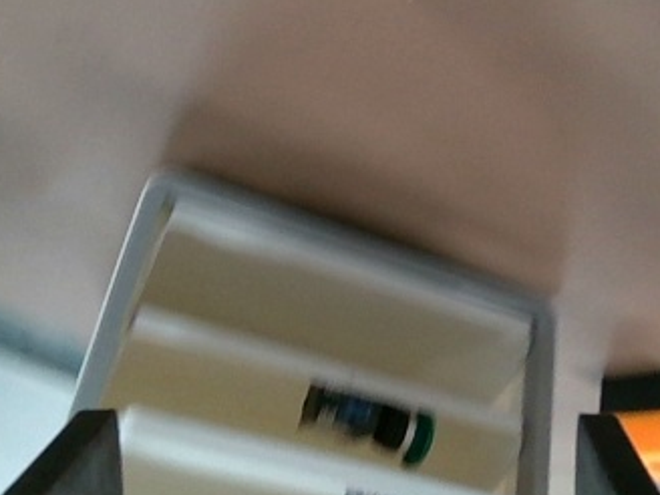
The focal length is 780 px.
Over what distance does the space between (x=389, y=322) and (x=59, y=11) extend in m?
0.29

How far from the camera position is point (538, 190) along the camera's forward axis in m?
0.40

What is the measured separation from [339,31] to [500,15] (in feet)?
0.23

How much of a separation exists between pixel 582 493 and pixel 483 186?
27.4 centimetres

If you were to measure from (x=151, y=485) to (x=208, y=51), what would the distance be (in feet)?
0.75

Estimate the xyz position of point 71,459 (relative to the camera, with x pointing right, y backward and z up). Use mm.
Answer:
(-44, -141, -36)

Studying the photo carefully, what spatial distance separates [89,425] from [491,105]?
0.25m

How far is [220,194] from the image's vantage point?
0.48 metres

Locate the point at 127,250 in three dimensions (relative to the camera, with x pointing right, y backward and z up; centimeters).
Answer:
(-11.1, -44.6, -0.1)

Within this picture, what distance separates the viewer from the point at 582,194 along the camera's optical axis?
0.39m

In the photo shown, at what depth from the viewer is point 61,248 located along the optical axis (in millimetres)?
634

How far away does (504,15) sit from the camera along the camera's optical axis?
292 mm

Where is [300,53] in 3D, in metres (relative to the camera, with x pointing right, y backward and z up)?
(-0.013, -0.343, 0.087)

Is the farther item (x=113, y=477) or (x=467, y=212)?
(x=467, y=212)

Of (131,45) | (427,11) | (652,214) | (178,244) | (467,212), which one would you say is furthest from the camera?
(178,244)

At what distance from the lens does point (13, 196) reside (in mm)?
560

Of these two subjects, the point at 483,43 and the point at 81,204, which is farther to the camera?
the point at 81,204

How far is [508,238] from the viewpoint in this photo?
1.500 feet

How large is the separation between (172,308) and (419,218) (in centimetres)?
15.2

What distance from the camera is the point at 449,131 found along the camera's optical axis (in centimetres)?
37.2

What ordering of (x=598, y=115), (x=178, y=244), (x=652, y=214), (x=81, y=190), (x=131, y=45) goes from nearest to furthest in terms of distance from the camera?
(x=598, y=115)
(x=131, y=45)
(x=652, y=214)
(x=178, y=244)
(x=81, y=190)

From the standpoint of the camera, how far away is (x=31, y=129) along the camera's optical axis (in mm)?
467

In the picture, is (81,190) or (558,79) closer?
(558,79)
